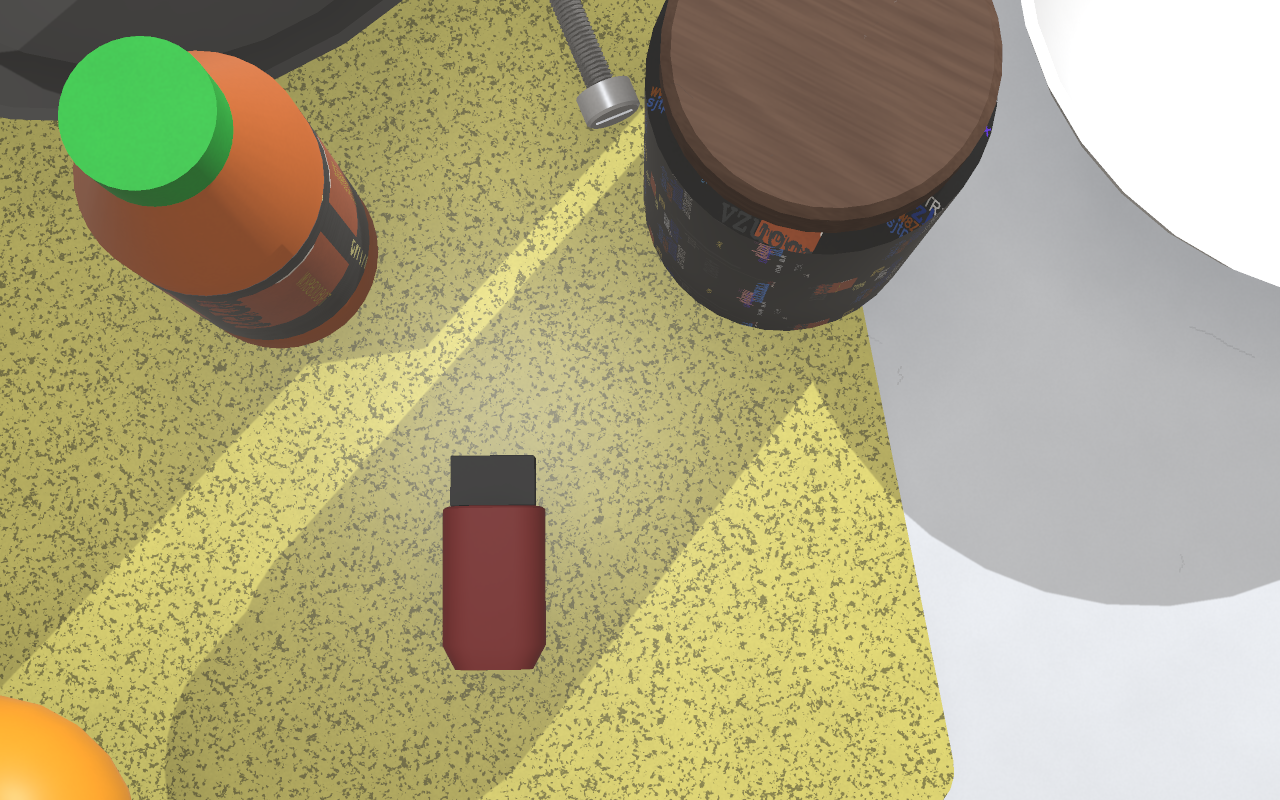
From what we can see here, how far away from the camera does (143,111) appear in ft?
1.042

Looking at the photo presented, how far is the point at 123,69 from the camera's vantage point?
318 millimetres

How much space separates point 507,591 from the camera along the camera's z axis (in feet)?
1.379

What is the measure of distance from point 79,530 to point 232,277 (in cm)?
11.9

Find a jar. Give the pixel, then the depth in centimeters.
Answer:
[809,145], 32.4 centimeters

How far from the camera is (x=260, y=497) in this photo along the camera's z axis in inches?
17.28

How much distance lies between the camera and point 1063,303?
446mm

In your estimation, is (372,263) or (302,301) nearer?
(302,301)

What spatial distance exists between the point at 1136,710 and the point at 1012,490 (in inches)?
2.53

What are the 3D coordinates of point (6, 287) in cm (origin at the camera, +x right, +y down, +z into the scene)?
(-16.7, -3.0, 44.5)

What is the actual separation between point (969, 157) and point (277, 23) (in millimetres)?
203

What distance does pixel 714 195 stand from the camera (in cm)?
34.0

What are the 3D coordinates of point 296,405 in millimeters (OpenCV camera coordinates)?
(-90, 1, 442)

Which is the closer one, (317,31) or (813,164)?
(813,164)

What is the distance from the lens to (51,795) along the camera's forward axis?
1.229ft

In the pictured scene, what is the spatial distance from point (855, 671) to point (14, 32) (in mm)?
279

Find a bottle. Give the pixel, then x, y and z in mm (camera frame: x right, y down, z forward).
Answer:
(216,190), at (-84, -42, 334)

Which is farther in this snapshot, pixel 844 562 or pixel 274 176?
pixel 844 562

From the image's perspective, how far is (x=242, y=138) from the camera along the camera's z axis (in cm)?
33.6
